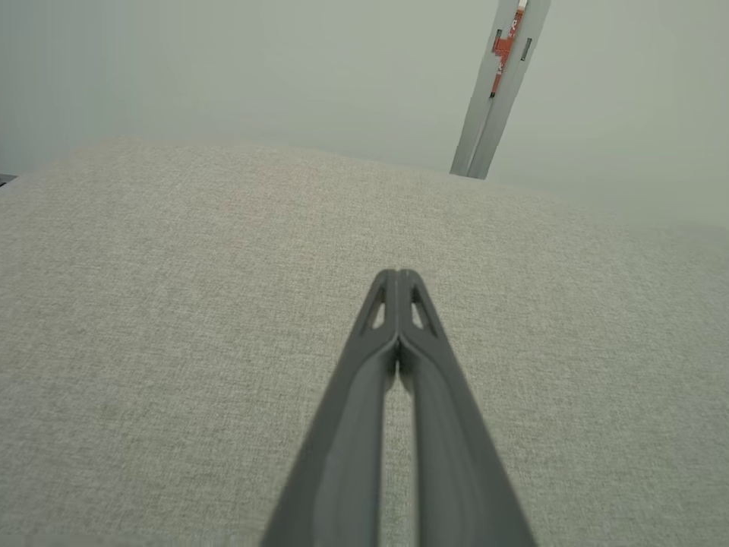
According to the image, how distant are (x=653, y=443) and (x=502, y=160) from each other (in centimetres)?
62.4

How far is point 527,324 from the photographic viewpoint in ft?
0.786

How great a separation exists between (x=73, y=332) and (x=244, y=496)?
128 mm

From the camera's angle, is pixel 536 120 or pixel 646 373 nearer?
pixel 646 373

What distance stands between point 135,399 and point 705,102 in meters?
0.925

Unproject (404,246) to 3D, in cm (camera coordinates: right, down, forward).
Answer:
(3.1, -2.1, 28.6)

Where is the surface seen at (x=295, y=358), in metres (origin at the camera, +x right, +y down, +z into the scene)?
(-0.037, 0.045, 0.202)

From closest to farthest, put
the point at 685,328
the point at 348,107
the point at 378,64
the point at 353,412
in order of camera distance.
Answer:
1. the point at 353,412
2. the point at 685,328
3. the point at 378,64
4. the point at 348,107

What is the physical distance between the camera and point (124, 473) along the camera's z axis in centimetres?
15.6

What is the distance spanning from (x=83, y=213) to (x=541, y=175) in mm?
739

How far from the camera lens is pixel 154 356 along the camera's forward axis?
19.5 centimetres

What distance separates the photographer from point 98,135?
0.735 m

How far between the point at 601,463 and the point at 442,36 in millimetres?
635

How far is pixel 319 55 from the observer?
61.9 cm

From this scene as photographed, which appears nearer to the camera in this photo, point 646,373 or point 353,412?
point 353,412

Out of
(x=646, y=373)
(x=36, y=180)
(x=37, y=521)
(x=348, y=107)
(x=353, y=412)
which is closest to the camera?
(x=353, y=412)

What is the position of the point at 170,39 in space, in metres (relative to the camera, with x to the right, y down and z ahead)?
(-0.329, -0.397, 0.618)

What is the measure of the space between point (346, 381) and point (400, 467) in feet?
0.404

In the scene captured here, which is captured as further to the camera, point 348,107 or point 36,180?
point 348,107

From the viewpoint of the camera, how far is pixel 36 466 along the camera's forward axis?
0.505 ft

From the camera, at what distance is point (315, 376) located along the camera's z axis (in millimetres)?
196

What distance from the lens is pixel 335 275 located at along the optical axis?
0.251 metres

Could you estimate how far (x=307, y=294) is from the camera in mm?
236
